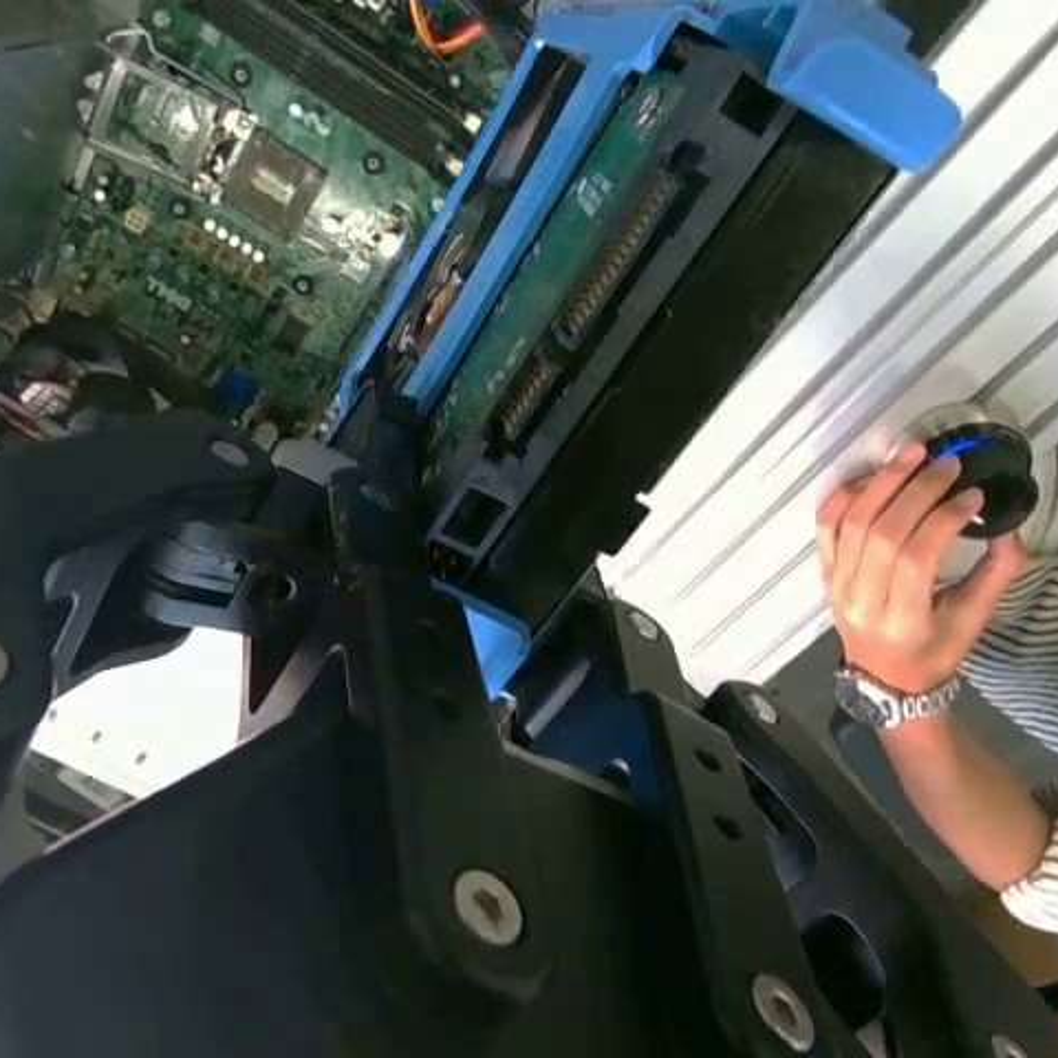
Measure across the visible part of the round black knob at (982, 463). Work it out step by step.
Real span ≈ 6.3 cm
Edge pixels: (967, 423), (1008, 532)
Span in the image = √((1008 - 967)² + (532 - 423)²) = 116 px
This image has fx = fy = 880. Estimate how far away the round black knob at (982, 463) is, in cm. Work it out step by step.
Depth = focal length · real span / span in the image = 880 · 6.3 / 116 = 47.8 cm
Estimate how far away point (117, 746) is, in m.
0.726
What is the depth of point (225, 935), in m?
0.063
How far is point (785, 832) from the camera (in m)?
0.107
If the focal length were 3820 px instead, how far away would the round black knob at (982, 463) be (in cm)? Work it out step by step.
Depth = focal length · real span / span in the image = 3820 · 6.3 / 116 = 207.5 cm
